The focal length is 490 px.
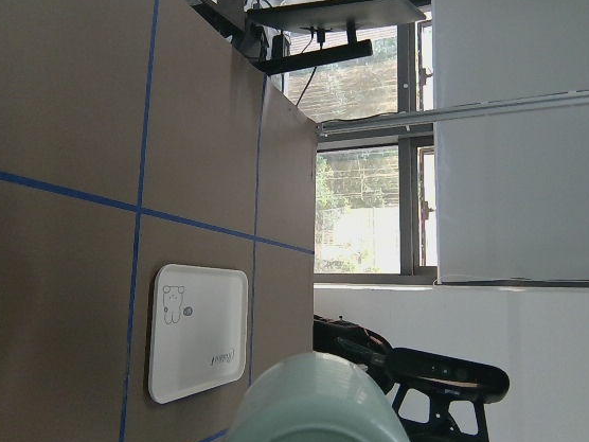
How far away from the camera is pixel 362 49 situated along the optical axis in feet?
4.06

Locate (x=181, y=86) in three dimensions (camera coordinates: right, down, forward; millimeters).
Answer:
(-200, -239, 866)

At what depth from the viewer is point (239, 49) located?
1216mm

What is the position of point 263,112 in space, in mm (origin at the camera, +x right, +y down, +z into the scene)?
(-75, -258, 1170)

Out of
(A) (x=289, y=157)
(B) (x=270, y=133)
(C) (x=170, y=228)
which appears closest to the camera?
(C) (x=170, y=228)

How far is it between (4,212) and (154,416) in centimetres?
40.7

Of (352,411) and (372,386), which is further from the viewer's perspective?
(372,386)

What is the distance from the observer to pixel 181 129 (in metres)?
0.86

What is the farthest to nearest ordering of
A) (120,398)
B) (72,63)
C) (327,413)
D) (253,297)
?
(253,297) > (120,398) > (72,63) > (327,413)

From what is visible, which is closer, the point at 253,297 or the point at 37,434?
the point at 37,434

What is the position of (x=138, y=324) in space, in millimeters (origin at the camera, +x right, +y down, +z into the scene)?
(-239, 159, 745)

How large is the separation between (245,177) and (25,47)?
558 mm

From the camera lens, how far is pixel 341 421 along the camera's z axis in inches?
5.90

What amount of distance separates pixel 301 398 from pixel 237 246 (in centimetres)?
89.8

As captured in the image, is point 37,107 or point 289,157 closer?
point 37,107

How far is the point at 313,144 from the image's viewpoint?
4.869 feet

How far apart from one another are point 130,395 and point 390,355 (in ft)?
1.55

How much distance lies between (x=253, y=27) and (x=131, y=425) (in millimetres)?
969

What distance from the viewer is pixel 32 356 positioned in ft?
1.88

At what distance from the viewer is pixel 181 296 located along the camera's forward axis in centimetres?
84.8

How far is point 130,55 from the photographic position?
744mm

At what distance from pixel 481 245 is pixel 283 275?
4.928ft

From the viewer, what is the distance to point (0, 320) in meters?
0.54
